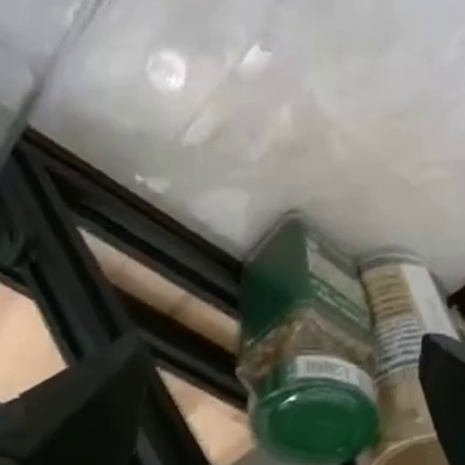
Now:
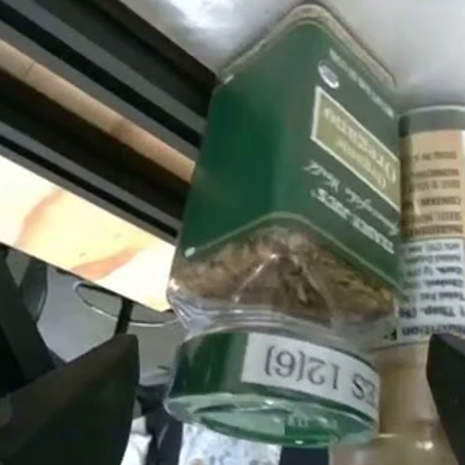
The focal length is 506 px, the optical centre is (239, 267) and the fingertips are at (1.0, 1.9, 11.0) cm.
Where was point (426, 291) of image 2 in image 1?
[399, 344]
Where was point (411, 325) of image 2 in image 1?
[392, 364]
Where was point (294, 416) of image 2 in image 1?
[330, 395]
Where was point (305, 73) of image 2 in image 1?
[298, 242]
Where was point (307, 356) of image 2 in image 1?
[329, 362]
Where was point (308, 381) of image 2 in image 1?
[332, 374]
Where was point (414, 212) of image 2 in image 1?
[378, 308]
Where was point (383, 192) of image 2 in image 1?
[355, 299]
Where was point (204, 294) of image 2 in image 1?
[260, 365]
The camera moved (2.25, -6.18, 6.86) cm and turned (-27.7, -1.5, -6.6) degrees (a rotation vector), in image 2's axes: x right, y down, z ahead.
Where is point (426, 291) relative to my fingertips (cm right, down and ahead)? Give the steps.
In image 1: (399, 344)
Lens distortion: small
Corrected for the turn = (399, 344) rotated by (27.7, 1.5, 6.6) degrees = (424, 113)
Parallax in y = 113 - 291 = -178 px
Pixels from centre = 113 - 267 = -154 px
Depth = (focal length * move down - pixels from centre * move ahead) / parallax = (506 * (-6.18) - (-154) * 6.86) / (-178) = (-3127.08 - (-1056.44)) / (-178) = -2070.64 / (-178) = 11.6 cm
Right of the camera = (x - centre x) * depth / focal length = (426 - 239) * 11.6 / 506 = 4.3 cm
Down from the camera = (y - centre y) * depth / focal length = (291 - 267) * 11.6 / 506 = 0.6 cm
Offset = (right, down, depth) - fingertips = (4.3, 0.6, 11.6) - (1.0, 1.9, 11.0) = (3.3, -1.3, 0.6) cm
If I closed now, would that point be between the fingertips? maybe
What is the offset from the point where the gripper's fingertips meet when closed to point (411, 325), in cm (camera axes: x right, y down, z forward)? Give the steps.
In image 1: (392, 364)
Lens distortion: small
Corrected for the turn = (392, 364) rotated by (27.7, 1.5, 6.6) degrees = (412, 133)
Parallax in y = 133 - 325 = -192 px
Pixels from centre = 133 - 267 = -134 px
Depth = (focal length * move down - pixels from centre * move ahead) / parallax = (506 * (-6.18) - (-134) * 6.86) / (-192) = (-3127.08 - (-919.24)) / (-192) = -2207.84 / (-192) = 11.5 cm
Right of the camera = (x - centre x) * depth / focal length = (411 - 239) * 11.5 / 506 = 3.9 cm
Down from the camera = (y - centre y) * depth / focal length = (325 - 267) * 11.5 / 506 = 1.3 cm
Offset = (right, down, depth) - fingertips = (3.9, 1.3, 11.5) - (1.0, 1.9, 11.0) = (2.9, -0.6, 0.5) cm
If I closed now, would that point be between the fingertips? maybe
